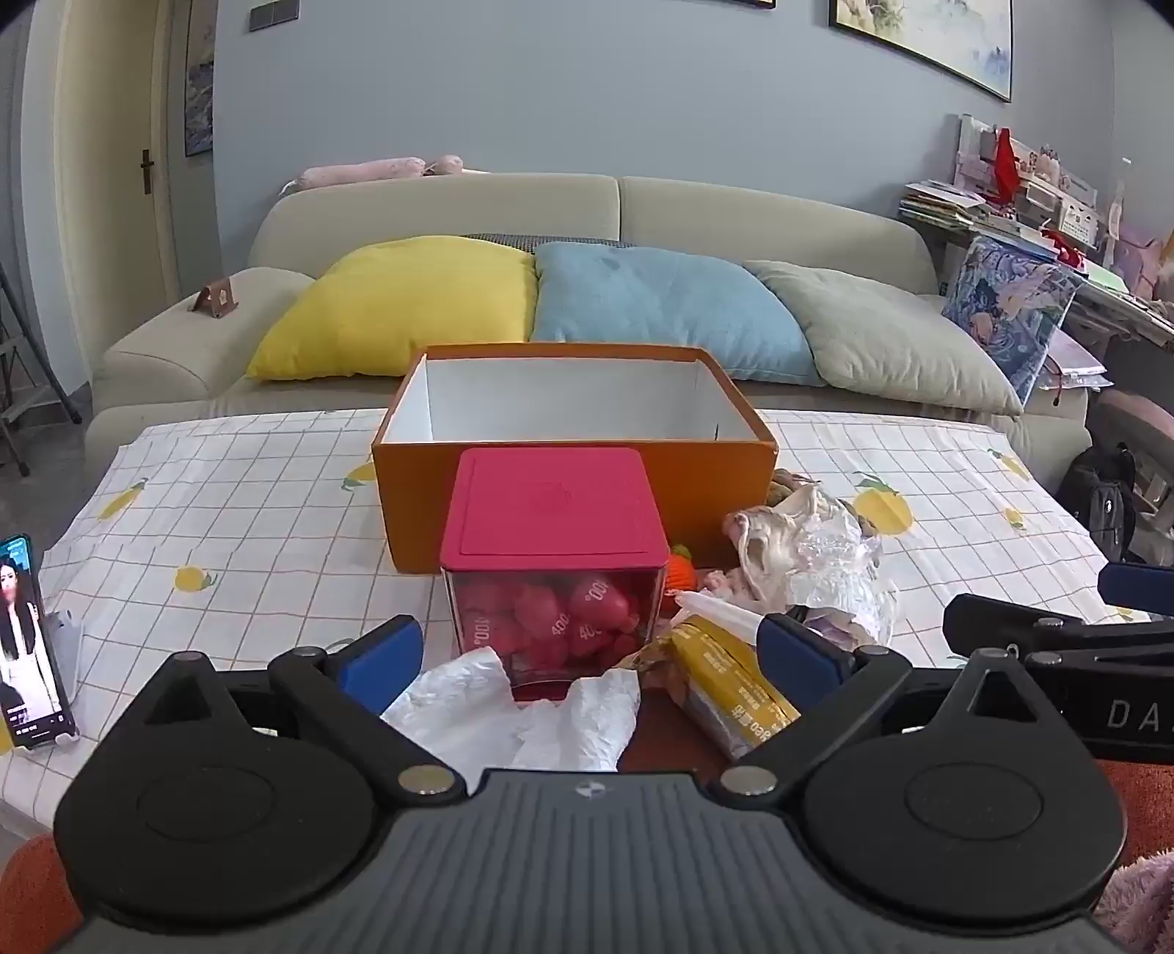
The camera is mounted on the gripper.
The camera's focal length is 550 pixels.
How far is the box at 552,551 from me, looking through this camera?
273 millimeters

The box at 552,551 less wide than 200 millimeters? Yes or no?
yes

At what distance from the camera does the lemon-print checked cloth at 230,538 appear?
428 millimeters

